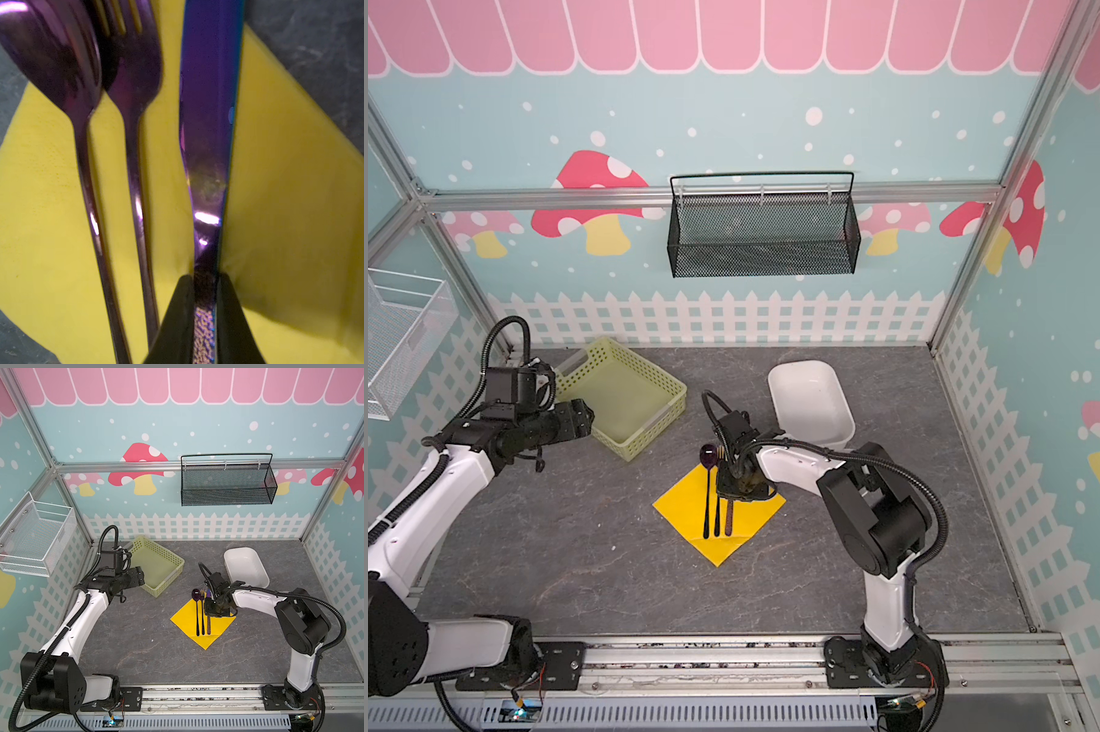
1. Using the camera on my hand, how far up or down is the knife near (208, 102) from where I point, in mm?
69mm up
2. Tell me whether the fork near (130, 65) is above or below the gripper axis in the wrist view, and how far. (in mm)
78mm up
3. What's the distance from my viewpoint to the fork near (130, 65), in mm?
78mm
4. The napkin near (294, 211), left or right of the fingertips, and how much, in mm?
30mm to the right
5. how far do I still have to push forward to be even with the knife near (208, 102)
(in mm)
11mm
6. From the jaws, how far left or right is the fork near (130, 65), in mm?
23mm to the left
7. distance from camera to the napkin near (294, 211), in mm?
78mm
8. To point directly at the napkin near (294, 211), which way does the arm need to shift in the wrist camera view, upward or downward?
up
